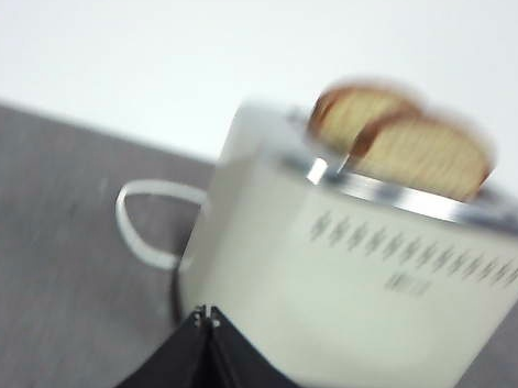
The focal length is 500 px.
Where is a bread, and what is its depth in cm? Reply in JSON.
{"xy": [418, 156], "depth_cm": 33.0}
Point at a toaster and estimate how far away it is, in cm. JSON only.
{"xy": [363, 300], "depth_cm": 34.3}
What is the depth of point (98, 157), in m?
0.685
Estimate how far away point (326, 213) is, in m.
0.310
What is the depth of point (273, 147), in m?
0.334
